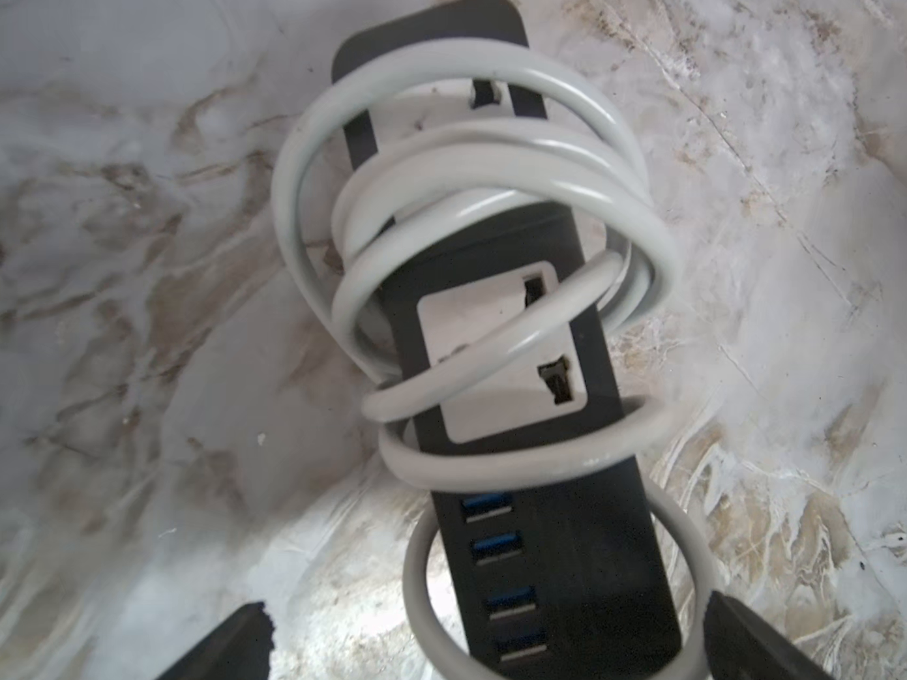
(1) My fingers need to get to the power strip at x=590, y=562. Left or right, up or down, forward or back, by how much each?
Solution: 2.2 centimetres right, 0.8 centimetres up, 0.9 centimetres forward
